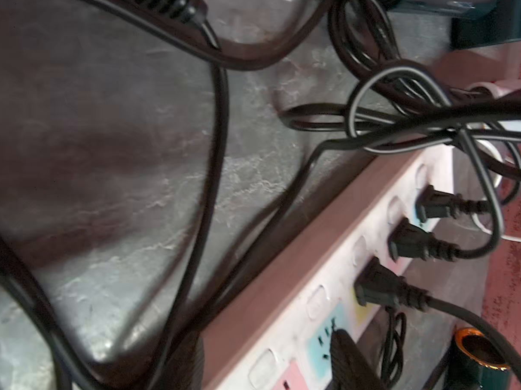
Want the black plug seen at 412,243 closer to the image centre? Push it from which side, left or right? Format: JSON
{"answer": "right"}
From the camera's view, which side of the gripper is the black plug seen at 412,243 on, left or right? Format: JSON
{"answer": "right"}
